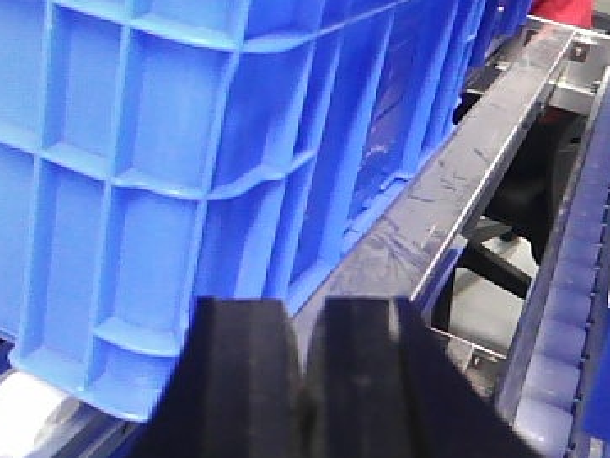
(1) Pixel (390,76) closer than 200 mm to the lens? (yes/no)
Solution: no
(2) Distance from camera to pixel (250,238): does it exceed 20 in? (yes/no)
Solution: no
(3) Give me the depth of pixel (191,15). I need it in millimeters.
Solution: The camera is 221 mm from pixel (191,15).
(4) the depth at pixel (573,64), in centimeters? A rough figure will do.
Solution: 99 cm, roughly.
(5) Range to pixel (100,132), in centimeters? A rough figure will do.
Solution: About 25 cm from the camera.
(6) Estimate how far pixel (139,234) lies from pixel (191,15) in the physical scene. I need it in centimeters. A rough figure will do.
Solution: 7 cm
